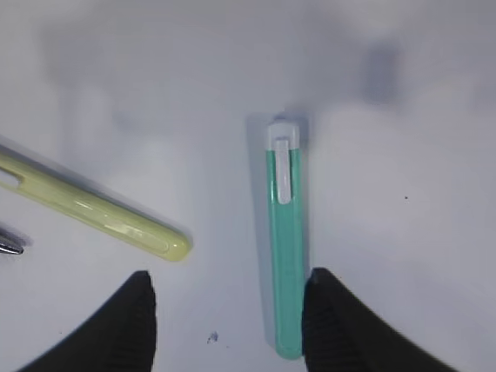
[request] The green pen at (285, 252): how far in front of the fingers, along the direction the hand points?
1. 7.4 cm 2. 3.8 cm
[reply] 1. 7.4 cm
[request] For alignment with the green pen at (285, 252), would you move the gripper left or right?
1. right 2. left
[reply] 1. right
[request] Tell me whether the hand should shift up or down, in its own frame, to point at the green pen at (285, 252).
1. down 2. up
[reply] 1. down
